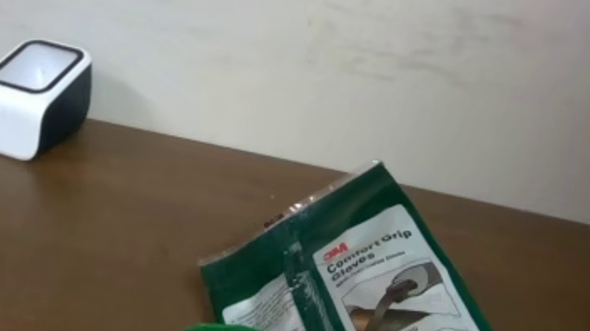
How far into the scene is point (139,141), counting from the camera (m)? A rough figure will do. Point (139,141) sits about 0.59 meters away.
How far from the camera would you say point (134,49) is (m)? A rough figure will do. It's roughly 0.59 meters from the lens.
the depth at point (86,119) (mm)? 613 millimeters, roughly.
